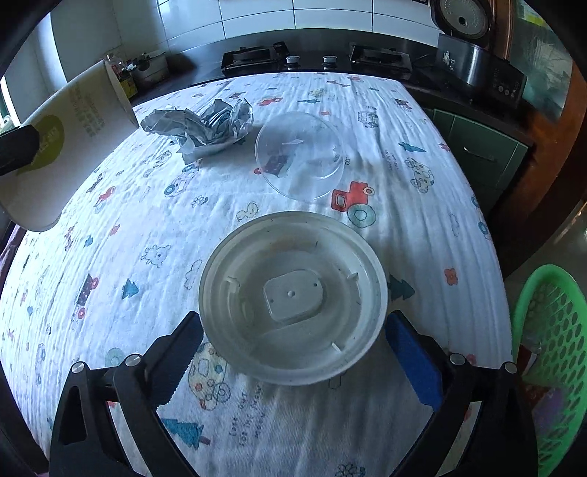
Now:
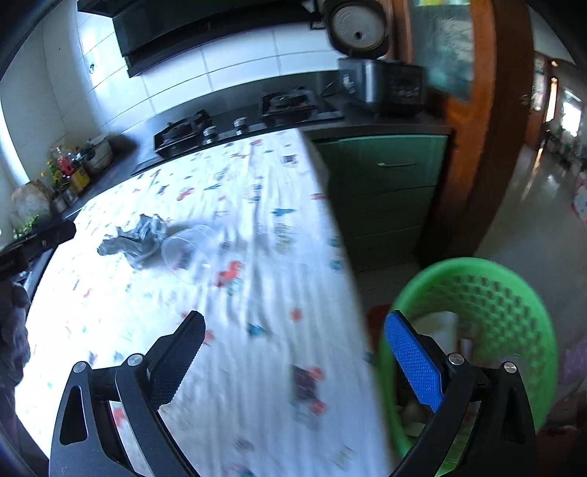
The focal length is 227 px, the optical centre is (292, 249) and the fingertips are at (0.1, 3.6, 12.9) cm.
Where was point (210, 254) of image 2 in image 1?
[319, 165]
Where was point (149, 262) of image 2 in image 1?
[215, 159]
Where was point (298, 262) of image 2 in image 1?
[445, 209]
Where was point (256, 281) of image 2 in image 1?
[394, 217]
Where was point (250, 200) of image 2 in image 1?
[367, 125]
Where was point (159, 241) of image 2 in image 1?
[241, 133]
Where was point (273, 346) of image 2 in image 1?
[424, 313]
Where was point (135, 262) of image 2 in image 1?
[193, 155]
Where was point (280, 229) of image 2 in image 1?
[413, 164]
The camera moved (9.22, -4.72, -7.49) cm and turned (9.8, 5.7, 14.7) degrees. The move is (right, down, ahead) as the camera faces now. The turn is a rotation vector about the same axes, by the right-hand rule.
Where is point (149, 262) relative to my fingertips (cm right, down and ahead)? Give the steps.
In image 1: (215, 159)
Lens distortion: too large to triangulate
Estimated depth ≈ 28.1 cm
Right of the camera ≈ -20.7 cm
Down from the camera ≈ 1.8 cm
From the fingertips = (right, down, depth) − fingertips = (-20.7, 1.8, 28.1) − (0.1, 3.6, 12.9) = (-20.8, -1.8, 15.2) cm
Between the fingers? no
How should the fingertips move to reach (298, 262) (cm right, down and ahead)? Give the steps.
In image 1: (445, 209)
Lens distortion: too large to triangulate
Estimated depth ≈ 24.3 cm
Right of the camera = (x − centre x) × depth ÷ focal length = (298 − 292) × 24.3 ÷ 227 = 0.6 cm
Down from the camera = (y − centre y) × depth ÷ focal length = (262 − 249) × 24.3 ÷ 227 = 1.4 cm
From the fingertips = (right, down, depth) − fingertips = (0.6, 1.4, 24.3) − (0.1, 3.6, 12.9) = (0.5, -2.2, 11.4) cm
Between the fingers? no
